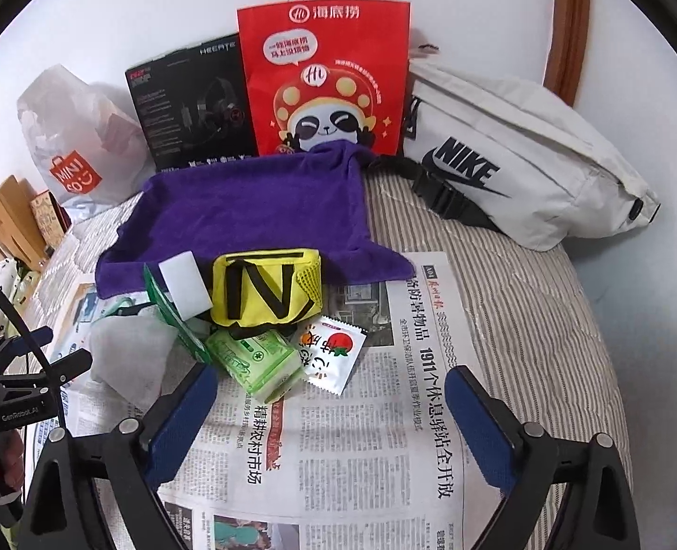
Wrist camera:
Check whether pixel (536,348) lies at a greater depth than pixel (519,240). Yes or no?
No.
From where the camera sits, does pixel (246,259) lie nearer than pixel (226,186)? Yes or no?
Yes.
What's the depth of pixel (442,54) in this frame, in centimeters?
31.5 cm.
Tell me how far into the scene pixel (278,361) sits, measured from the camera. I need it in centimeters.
22.0 cm.
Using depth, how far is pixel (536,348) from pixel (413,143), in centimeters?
32.9 cm.
